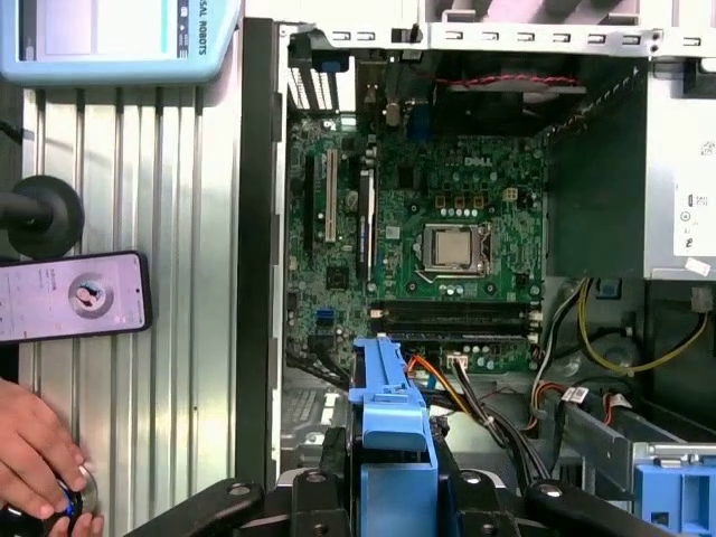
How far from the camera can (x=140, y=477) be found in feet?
1.46

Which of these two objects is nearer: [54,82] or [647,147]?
[647,147]

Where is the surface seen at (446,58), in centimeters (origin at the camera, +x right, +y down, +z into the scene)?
(5.7, -13.6, 27.8)

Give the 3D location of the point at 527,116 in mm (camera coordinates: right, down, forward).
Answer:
(128, -118, 331)

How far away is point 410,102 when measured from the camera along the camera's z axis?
386 mm

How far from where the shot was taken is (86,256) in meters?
0.43

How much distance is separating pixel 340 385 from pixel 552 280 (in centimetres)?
23.3

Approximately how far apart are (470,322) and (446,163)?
0.500ft

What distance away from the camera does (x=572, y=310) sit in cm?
42.9

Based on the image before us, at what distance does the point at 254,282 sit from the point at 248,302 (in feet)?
0.04

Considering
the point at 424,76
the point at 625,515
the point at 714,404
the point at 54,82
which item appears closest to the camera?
the point at 625,515

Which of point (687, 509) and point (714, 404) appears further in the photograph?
point (714, 404)

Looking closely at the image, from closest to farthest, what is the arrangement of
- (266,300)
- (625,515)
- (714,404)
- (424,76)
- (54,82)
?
(625,515) → (266,300) → (424,76) → (714,404) → (54,82)

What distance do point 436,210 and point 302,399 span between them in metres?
0.21

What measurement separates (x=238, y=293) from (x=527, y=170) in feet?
1.00

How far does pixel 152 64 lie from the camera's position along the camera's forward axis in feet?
1.32

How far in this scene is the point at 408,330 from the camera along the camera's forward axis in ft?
1.36

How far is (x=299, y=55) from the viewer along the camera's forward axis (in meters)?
0.30

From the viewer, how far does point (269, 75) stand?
26.8cm

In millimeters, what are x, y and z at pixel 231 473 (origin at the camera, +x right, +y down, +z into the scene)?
(-126, 200, 442)

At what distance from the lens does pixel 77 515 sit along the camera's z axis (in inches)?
16.55

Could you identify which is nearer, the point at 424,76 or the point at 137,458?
the point at 424,76

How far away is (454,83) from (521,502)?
248 mm
